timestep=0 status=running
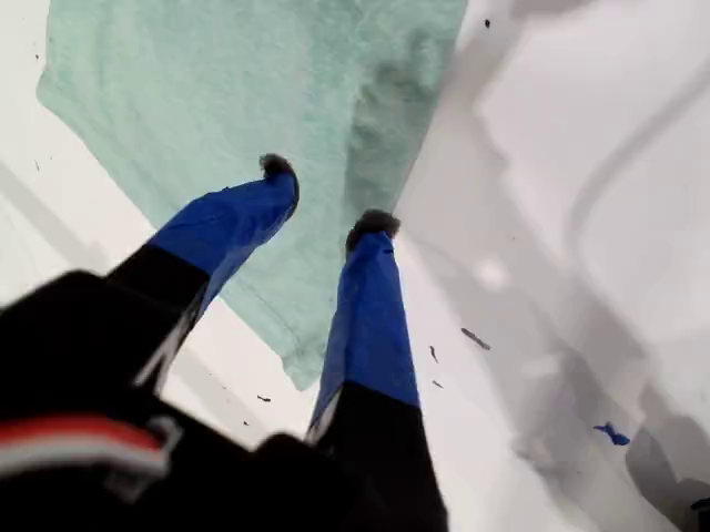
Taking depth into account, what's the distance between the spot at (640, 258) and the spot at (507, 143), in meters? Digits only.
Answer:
0.062
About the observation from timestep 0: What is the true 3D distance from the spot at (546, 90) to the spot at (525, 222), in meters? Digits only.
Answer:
0.048
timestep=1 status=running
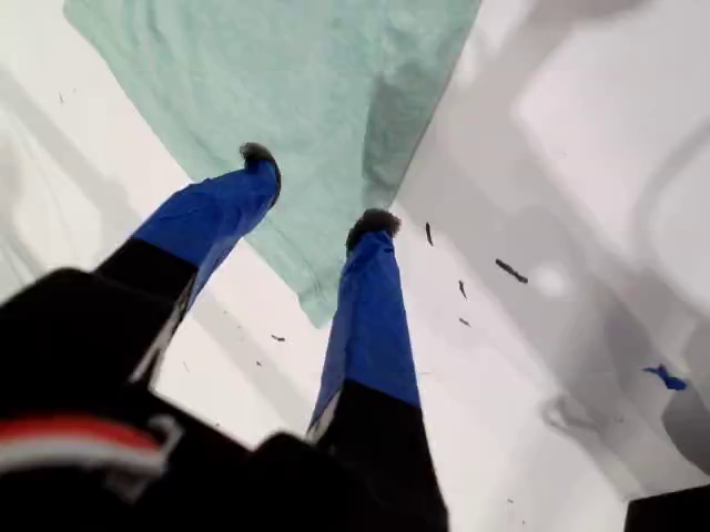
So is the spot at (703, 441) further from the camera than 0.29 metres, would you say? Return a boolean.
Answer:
False
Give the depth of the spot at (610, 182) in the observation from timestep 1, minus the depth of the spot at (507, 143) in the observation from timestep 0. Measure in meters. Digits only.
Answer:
-0.026
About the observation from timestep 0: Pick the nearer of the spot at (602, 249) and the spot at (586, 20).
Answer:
spot at (586, 20)
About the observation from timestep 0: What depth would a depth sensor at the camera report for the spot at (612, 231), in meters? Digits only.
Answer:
0.194
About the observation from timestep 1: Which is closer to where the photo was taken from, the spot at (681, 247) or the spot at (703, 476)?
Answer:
spot at (681, 247)
